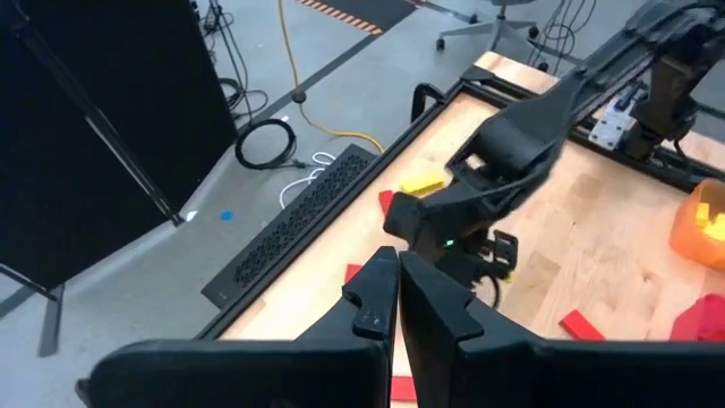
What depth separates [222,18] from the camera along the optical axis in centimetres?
256.2

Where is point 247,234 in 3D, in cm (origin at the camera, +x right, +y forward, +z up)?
(-51.2, 159.2, -11.5)

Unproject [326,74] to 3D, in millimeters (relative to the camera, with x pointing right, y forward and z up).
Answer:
(-234, 2221, 808)

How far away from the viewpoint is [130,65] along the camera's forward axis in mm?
1184

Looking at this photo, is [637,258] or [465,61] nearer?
[637,258]

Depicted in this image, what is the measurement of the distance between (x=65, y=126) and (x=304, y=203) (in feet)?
2.57

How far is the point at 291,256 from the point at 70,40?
96.5 centimetres

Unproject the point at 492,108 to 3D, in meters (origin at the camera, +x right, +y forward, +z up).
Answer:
(0.280, 0.808, 0.219)

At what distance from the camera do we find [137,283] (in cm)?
146.7

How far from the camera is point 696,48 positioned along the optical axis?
384 millimetres

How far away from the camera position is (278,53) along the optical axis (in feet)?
7.72

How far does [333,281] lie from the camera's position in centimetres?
57.9

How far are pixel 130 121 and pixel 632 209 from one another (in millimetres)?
1459

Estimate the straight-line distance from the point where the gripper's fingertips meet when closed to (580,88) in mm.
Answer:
333

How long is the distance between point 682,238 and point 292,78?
2.05 meters

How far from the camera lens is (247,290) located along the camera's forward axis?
0.55 meters

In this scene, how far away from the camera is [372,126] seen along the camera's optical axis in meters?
1.96

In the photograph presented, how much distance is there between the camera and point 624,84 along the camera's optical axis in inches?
14.03

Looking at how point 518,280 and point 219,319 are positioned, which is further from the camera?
point 518,280

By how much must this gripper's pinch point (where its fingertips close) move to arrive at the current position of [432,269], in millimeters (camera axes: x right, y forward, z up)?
(7, -18, 4)

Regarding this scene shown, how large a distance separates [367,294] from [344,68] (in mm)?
2341

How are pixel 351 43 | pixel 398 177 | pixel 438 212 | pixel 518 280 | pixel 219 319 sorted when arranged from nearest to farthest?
pixel 438 212
pixel 219 319
pixel 518 280
pixel 398 177
pixel 351 43

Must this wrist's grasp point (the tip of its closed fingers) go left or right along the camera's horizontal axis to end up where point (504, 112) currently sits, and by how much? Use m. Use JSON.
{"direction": "right", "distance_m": 0.125}

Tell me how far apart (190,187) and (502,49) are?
1910 mm

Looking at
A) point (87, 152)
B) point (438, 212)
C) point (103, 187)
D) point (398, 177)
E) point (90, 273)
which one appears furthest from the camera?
point (90, 273)

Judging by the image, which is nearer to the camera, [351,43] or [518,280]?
[518,280]

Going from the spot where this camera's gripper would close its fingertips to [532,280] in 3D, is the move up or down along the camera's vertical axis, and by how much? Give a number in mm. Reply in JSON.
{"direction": "down", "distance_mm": 96}
